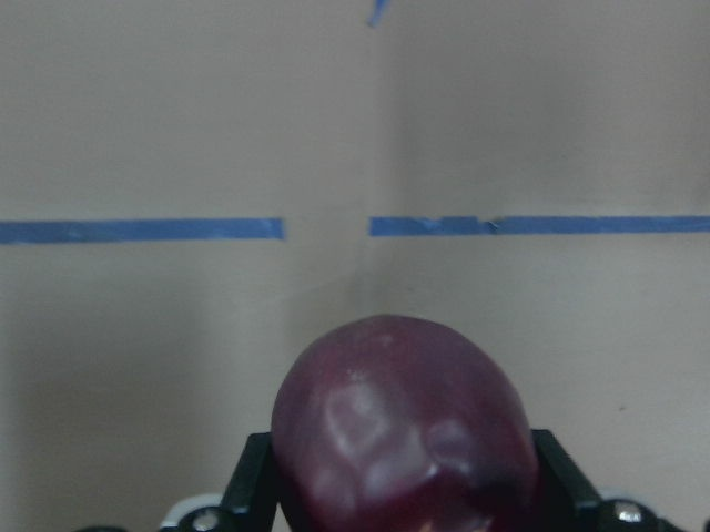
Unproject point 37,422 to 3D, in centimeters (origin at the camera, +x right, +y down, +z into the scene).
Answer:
(-14.4, 6.9, 23.0)

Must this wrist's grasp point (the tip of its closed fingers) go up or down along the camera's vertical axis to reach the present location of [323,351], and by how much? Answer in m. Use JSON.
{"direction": "up", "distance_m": 0.032}

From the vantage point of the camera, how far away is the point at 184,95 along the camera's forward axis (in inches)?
9.14

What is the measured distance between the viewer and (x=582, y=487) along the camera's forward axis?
118 mm

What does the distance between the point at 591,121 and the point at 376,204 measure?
13.1cm

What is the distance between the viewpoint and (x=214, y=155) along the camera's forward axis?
23.7 cm

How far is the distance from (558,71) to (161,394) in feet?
0.855

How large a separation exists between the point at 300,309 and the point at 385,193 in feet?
0.236

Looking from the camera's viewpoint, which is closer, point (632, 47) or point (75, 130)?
point (75, 130)

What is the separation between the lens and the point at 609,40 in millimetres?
280

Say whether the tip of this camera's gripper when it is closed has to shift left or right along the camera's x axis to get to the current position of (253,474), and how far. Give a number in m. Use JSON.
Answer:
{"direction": "left", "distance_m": 0.038}

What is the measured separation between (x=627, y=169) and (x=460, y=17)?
0.126 metres

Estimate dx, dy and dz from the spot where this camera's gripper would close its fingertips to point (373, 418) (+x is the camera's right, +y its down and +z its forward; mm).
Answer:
(-8, -18, -27)

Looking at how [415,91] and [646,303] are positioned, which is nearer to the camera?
[415,91]

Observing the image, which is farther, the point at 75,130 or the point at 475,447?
the point at 75,130

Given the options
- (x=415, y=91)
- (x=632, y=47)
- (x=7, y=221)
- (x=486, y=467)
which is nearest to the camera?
(x=486, y=467)

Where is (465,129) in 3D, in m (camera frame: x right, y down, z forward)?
(0.055, -0.072, 0.265)

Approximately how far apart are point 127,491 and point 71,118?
6.77 inches

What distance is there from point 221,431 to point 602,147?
0.252 meters

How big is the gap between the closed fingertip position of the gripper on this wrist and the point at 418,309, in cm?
11.5

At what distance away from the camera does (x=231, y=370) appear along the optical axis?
9.75 inches

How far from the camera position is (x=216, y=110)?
23.6cm

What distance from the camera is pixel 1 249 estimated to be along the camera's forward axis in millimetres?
220

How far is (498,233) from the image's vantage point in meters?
0.274

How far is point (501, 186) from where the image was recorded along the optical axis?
273mm

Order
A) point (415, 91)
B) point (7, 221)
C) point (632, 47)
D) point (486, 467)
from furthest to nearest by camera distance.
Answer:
point (632, 47)
point (415, 91)
point (7, 221)
point (486, 467)

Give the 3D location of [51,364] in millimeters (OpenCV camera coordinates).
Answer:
(-137, 43, 229)
